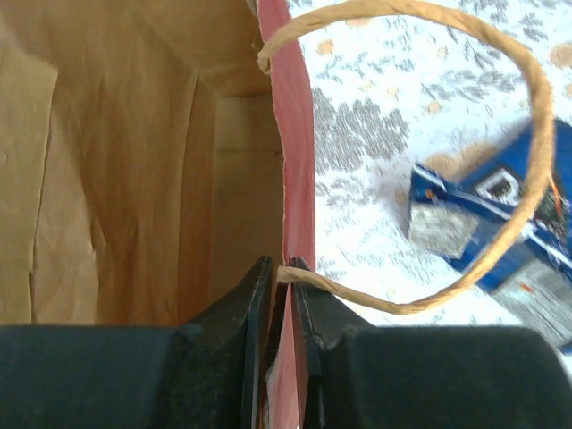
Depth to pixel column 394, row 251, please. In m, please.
Roughly 0.36 m from the viewpoint.

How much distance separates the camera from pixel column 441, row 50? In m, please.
0.38 m or so.

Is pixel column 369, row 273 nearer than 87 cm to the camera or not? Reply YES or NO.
YES

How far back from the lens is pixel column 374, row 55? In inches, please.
15 in.

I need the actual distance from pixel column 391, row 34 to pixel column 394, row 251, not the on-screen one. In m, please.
Best guess: 0.24 m.

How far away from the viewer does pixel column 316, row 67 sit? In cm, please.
It's 40 cm away.

